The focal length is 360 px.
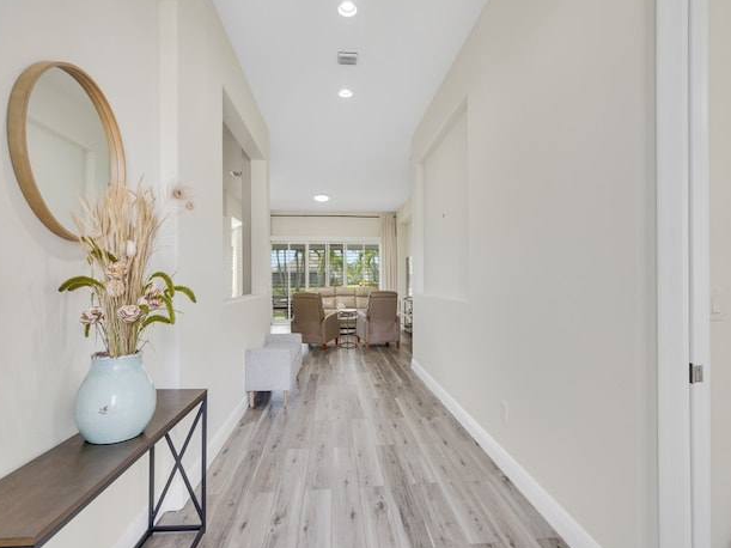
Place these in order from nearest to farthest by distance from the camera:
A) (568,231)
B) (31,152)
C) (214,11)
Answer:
(31,152)
(568,231)
(214,11)

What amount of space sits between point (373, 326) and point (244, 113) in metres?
3.70

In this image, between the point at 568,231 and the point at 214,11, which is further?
the point at 214,11

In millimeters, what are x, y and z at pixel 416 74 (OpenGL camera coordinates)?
(440, 1705, -3126)

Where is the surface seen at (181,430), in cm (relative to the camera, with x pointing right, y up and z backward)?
(-95, -80, -187)

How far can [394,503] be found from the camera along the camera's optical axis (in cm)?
182

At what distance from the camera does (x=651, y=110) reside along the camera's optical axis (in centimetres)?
117

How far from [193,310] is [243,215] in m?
2.28

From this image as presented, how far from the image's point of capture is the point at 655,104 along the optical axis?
1.16 meters

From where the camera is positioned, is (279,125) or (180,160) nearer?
(180,160)

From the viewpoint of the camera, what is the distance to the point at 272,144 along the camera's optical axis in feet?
15.2

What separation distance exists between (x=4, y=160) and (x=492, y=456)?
8.45ft

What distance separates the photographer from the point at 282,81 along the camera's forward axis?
10.5ft

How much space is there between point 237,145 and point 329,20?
5.92 feet

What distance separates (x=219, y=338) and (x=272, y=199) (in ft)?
18.3

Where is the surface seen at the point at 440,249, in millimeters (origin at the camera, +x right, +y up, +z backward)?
(774, 251, -3746)

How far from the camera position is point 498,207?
7.26ft

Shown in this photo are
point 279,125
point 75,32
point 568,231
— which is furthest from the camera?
point 279,125

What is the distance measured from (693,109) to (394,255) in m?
7.94

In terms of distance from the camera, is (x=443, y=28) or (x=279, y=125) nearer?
(x=443, y=28)

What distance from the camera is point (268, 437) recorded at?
2.61 meters

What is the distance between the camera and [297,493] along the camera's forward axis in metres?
1.91

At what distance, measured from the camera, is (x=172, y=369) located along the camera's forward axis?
1756mm
